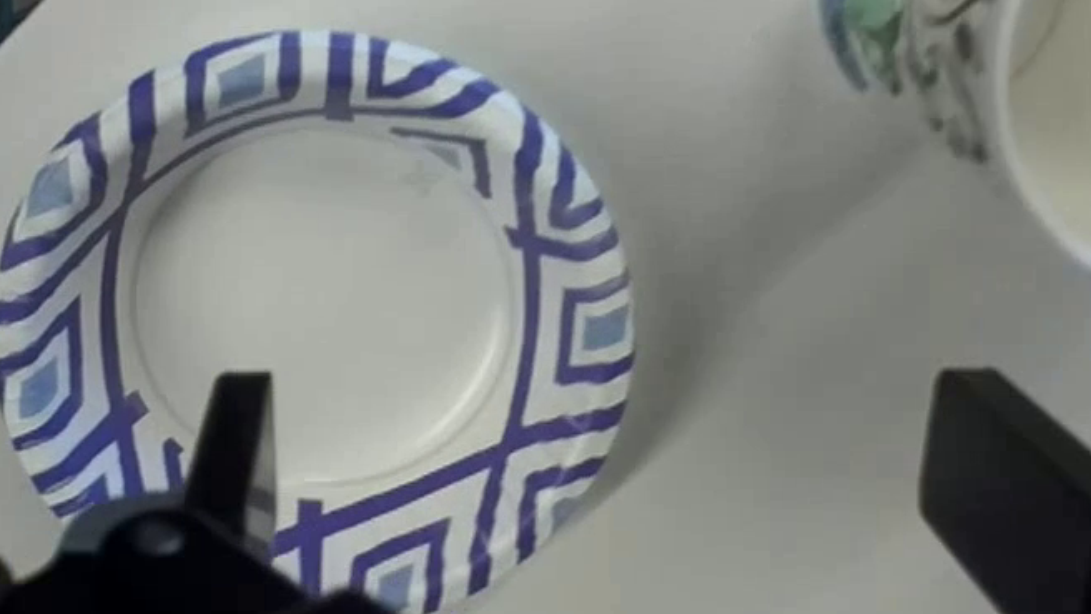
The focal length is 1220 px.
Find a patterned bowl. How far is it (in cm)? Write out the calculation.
Location: (315, 215)
Edges: (16, 215), (625, 397)
Span in the image = √((625 - 16)² + (397 - 215)²) = 636 px
Real span ≈ 15.0 cm
Depth = focal length · real span / span in the image = 1220 · 15.0 / 636 = 28.8 cm
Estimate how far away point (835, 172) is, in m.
0.316
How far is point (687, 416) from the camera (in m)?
0.335
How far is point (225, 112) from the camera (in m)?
0.274
